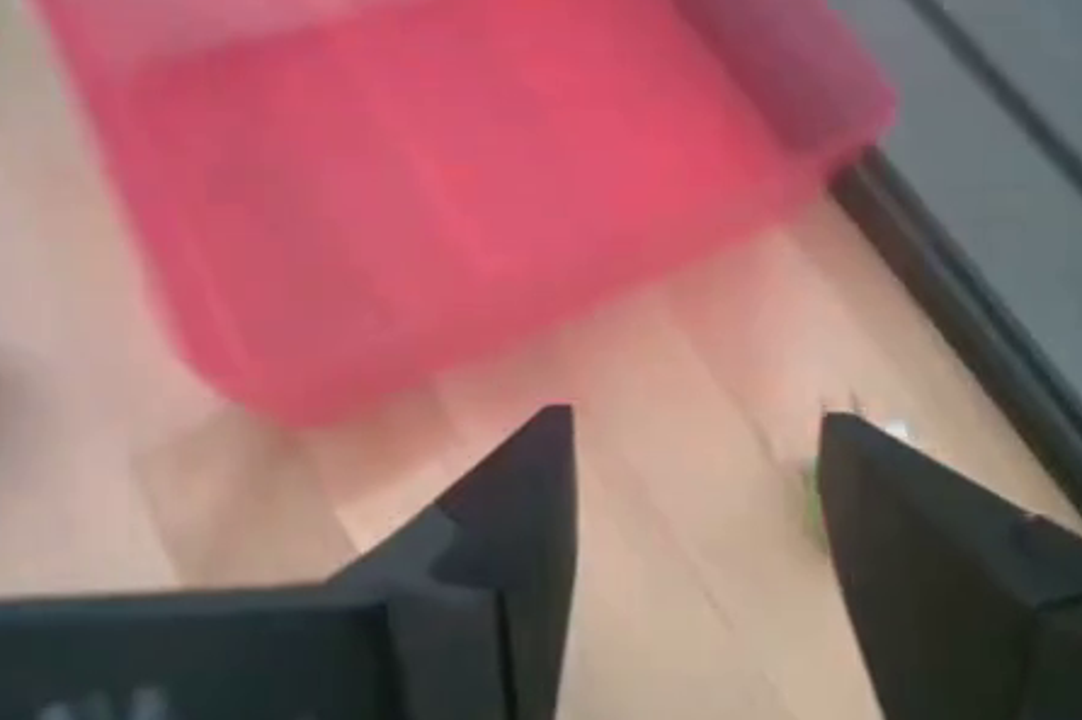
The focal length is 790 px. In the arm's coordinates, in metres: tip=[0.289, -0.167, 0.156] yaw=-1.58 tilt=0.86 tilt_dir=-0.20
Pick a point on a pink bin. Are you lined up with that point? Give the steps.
Pink bin: at (452, 100)
Where the gripper would land, going straight down: (553, 613)
Offset right in the picture ≈ -0.055 m
Offset up in the picture ≈ 0.203 m
Picture right, in the arm's axes = (cos(yaw), sin(yaw)) = (cos(-1.58), sin(-1.58)) = (-0.009, -1.000)
Picture up, in the arm's axes = (-sin(yaw), cos(yaw)) = (1.000, -0.009)
Move = offset right × picture right + offset up × picture up = -0.055 × (-0.009, -1.000) + 0.203 × (1.000, -0.009) = (0.203, 0.053) m
Goal = tip + move = (0.289, -0.167) + (0.203, 0.053) = (0.492, -0.114) m
Length of the move = √(0.203² + 0.053²) = 0.210 m
Lined up (within 0.02 m)? 0.210 ≥ 0.02, so no
